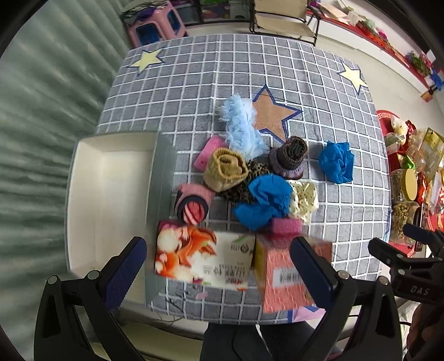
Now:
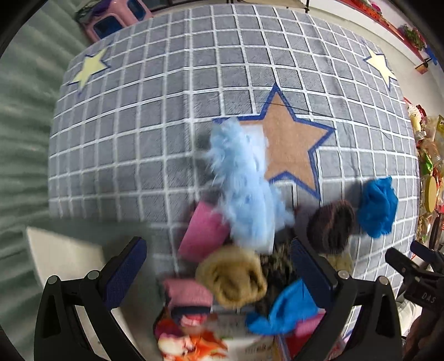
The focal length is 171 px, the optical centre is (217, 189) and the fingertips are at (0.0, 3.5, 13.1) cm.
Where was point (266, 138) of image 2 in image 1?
[255, 111]
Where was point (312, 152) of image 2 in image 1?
[284, 121]
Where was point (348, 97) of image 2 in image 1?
[316, 94]
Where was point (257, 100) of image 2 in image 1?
[253, 92]
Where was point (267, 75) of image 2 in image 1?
[261, 80]
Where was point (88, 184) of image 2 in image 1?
[137, 127]
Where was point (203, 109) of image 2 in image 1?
[222, 93]
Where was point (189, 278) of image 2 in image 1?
[196, 183]
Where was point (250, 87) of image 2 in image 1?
[250, 85]
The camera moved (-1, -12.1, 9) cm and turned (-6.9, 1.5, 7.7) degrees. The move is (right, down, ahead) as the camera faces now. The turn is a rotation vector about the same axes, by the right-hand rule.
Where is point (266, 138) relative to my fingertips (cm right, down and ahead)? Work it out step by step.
In image 1: (255, 111)
Lens distortion: too large to triangulate
Depth by eye ≈ 15.7 cm
Right of the camera ≈ 4.7 cm
Down from the camera ≈ -4.9 cm
Offset = (right, down, depth) - fingertips = (4.7, -4.9, 15.7) - (0.0, 3.5, 13.1) = (4.7, -8.4, 2.6) cm
Between the fingers? no
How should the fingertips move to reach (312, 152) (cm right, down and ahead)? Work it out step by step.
In image 1: (284, 121)
Lens distortion: too large to triangulate
Depth by eye ≈ 15.4 cm
Right of the camera ≈ 9.8 cm
Down from the camera ≈ -3.8 cm
Offset = (right, down, depth) - fingertips = (9.8, -3.8, 15.4) - (0.0, 3.5, 13.1) = (9.8, -7.3, 2.3) cm
Between the fingers? no
